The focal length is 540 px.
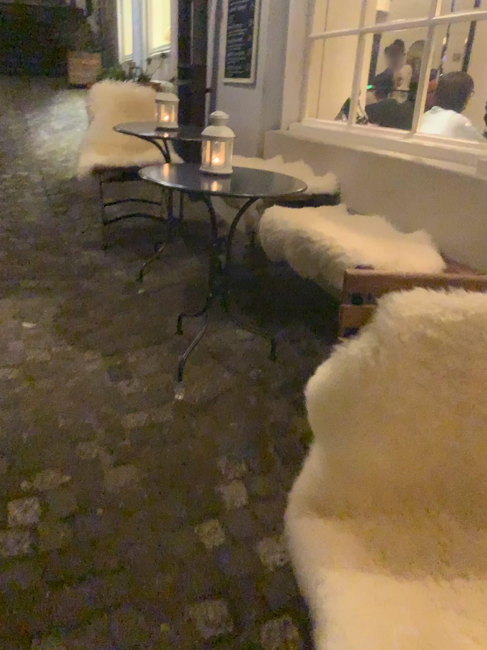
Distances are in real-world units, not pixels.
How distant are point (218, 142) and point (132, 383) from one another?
0.95m

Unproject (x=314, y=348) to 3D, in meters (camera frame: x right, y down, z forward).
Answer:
(0.31, 0.13, 2.32)

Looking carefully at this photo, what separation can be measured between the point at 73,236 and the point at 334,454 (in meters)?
2.82

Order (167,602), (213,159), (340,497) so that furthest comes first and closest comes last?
(213,159)
(167,602)
(340,497)

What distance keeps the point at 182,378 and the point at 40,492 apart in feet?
2.30

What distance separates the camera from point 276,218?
7.64 ft

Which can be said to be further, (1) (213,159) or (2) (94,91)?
(2) (94,91)

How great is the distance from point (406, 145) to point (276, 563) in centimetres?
174

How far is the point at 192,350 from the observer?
2258mm

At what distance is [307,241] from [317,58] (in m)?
1.59

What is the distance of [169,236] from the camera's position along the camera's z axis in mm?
3453

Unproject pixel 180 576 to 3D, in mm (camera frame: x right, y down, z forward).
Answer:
(-160, 660, 1371)

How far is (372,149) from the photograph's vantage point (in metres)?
2.36

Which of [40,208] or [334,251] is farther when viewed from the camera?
[40,208]

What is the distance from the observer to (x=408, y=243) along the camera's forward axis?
192 centimetres

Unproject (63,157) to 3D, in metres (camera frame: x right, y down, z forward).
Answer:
(-1.63, -1.45, 4.87)

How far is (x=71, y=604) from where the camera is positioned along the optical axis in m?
1.28

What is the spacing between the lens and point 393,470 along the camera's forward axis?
3.14 ft

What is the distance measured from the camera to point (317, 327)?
8.05 ft

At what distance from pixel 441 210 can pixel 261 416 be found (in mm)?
987

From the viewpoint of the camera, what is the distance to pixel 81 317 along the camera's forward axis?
2.48 meters

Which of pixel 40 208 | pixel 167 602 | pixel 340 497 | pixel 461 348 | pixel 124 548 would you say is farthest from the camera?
pixel 40 208

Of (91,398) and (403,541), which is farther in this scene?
(91,398)
